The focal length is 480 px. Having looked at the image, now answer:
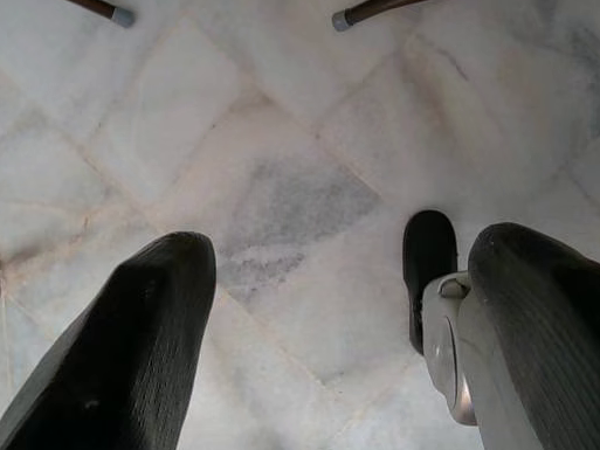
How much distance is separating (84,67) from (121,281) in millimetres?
747

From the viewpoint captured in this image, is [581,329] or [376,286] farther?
[376,286]

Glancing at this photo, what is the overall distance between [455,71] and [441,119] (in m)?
0.069

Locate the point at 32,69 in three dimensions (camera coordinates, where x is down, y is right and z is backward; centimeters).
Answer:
(-23.9, -41.1, -72.8)

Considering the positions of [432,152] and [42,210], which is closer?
[432,152]

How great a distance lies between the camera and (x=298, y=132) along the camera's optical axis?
670 mm

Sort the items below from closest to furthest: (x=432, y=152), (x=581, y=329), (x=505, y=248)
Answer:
(x=581, y=329) < (x=505, y=248) < (x=432, y=152)

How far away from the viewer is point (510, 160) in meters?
0.633

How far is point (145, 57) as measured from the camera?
699mm

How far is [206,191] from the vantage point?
0.689m

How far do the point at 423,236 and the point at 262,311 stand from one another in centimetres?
24.7

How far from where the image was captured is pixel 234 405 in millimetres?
683

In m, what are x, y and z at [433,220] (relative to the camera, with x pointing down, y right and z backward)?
(-0.006, 0.181, -0.639)

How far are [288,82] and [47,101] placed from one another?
1.222ft

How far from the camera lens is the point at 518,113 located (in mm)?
631

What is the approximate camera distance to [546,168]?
627 millimetres

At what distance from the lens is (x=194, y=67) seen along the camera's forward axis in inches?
27.11

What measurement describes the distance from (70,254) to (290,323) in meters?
0.348

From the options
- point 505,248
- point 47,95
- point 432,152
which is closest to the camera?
point 505,248

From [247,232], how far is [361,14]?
0.334 meters

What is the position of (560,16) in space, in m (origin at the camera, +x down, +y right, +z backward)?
(-0.282, 0.353, -0.624)

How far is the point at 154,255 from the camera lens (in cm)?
8.3

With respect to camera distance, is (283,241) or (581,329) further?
(283,241)
